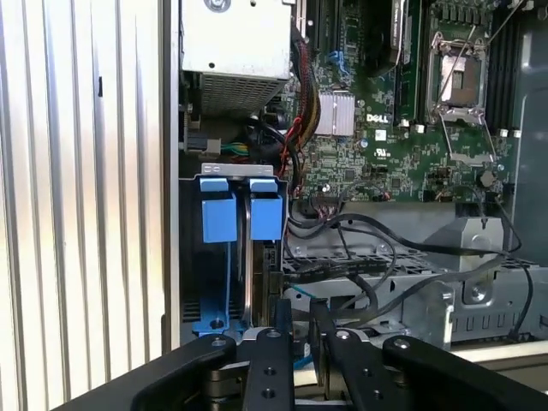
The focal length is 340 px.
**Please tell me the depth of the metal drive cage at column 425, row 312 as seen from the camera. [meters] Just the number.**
0.277

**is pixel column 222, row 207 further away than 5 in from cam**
yep

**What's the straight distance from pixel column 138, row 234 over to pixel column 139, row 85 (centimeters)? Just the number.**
15.1

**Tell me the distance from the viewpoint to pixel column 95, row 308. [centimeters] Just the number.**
34.3

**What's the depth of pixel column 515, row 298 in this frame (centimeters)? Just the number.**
34.0

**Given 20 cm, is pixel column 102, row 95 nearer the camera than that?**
nope

